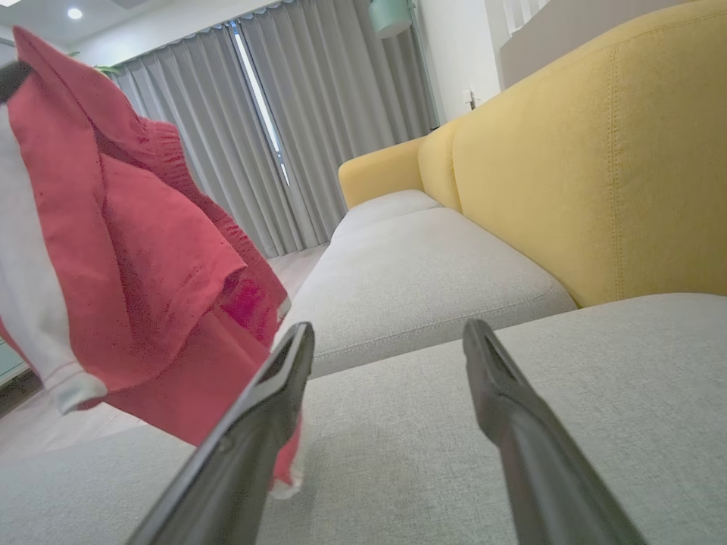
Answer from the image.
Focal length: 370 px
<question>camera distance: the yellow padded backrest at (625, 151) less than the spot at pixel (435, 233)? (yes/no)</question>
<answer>yes</answer>
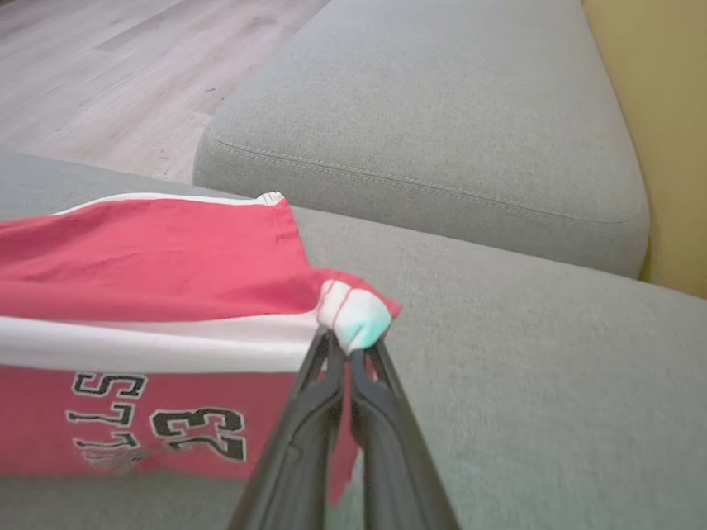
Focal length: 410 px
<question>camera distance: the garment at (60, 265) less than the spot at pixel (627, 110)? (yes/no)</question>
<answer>yes</answer>
